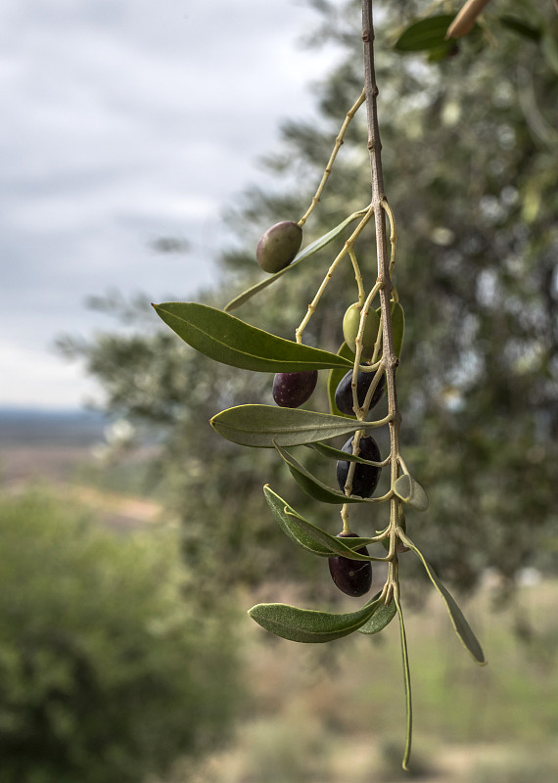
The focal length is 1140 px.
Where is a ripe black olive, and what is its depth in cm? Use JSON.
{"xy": [351, 571], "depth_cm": 37.1}
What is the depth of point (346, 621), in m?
0.352
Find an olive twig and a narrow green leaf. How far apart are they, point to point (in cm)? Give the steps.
Olive twig: pixel (332, 158), depth: about 38.6 cm
Narrow green leaf: pixel (241, 341), depth: about 36.3 cm
Difference across the image: about 7.0 cm
Depth difference = 38.6 - 36.3 = 2.3 cm
Straight-line distance = sqrt(difference across the image^2 + depth difference^2) = sqrt(7.0^2 + 2.3^2) = 7.4 cm
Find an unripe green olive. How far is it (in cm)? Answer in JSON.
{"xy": [355, 326], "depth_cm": 39.5}
